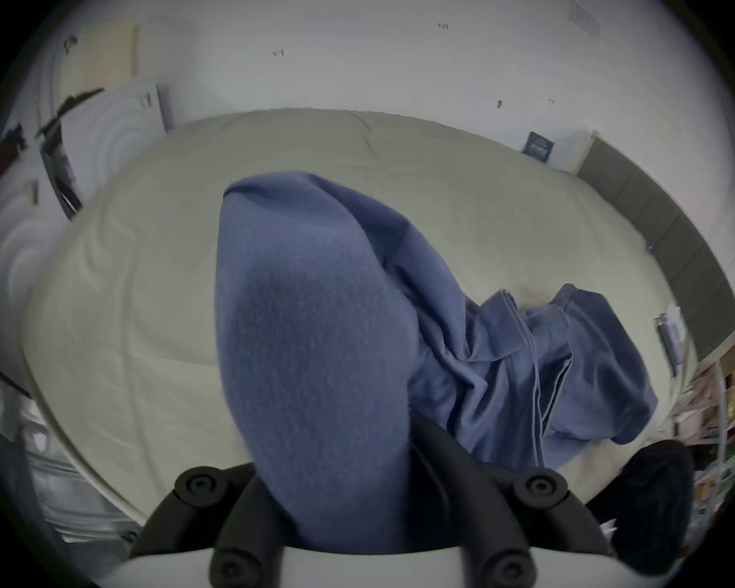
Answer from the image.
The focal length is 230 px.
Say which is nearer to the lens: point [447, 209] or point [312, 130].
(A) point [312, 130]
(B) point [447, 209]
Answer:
B
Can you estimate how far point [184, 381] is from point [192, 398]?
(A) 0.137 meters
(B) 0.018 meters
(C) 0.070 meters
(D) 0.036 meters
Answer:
B
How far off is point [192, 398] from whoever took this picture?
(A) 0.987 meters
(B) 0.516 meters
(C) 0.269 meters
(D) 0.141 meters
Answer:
D
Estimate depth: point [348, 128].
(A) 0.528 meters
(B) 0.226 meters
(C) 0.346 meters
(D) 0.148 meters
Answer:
A
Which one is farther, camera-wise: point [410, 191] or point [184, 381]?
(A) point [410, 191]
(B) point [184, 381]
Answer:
A
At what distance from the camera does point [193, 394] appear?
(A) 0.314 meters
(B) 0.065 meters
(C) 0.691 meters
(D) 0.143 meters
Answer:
D
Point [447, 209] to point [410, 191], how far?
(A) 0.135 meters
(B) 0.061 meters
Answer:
B
